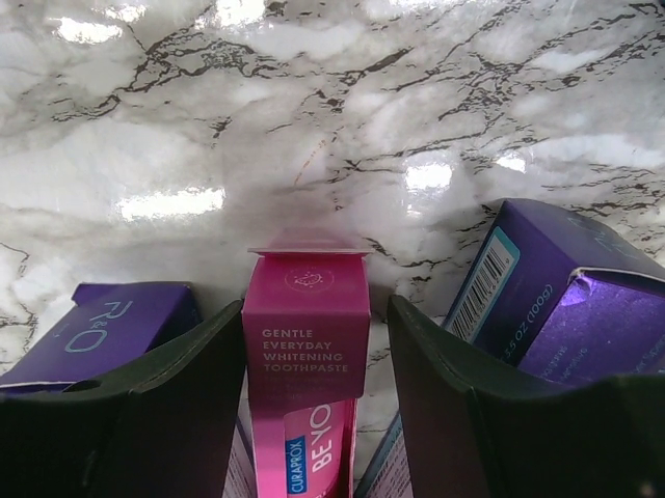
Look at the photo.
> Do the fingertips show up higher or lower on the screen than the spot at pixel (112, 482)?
Higher.
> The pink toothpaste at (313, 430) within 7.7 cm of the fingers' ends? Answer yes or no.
Yes.
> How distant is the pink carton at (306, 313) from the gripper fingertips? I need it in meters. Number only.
0.039
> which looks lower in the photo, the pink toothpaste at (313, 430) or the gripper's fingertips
The pink toothpaste at (313, 430).
